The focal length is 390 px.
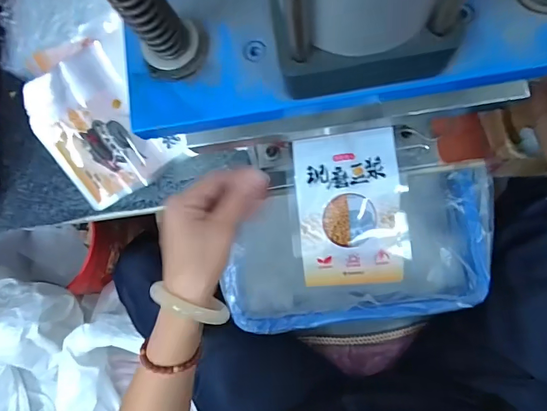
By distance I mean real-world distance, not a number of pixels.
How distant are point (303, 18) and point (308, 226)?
0.234 metres

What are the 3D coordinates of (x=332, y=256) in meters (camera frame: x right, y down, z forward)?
(0.056, 0.049, 0.373)

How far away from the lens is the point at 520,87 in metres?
0.266

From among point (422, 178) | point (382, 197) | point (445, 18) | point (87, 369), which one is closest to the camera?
point (445, 18)

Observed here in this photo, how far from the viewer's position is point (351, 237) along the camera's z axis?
1.201 feet

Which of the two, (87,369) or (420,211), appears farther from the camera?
(87,369)

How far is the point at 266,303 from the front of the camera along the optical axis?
1.908 ft

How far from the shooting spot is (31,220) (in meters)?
0.467

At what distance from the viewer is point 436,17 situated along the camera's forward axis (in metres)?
0.157

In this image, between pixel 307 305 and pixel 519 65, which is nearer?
pixel 519 65

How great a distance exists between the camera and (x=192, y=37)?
0.195 m

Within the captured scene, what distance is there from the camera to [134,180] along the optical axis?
43.7 centimetres

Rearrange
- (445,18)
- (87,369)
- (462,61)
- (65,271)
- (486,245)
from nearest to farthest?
(445,18)
(462,61)
(486,245)
(87,369)
(65,271)

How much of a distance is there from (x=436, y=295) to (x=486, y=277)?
0.223 ft

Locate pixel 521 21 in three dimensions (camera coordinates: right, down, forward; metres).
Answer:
(0.115, -0.085, 0.182)

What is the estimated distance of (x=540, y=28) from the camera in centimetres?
18.1

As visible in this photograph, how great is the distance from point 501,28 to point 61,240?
3.169ft

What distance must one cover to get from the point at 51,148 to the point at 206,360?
1.128 ft

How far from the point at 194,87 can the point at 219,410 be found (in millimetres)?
500

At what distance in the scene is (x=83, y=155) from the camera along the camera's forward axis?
0.424 meters

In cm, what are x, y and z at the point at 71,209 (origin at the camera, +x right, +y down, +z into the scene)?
(-23.5, 0.4, 45.7)

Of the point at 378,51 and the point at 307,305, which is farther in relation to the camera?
the point at 307,305

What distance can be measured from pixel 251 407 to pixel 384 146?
1.360 ft
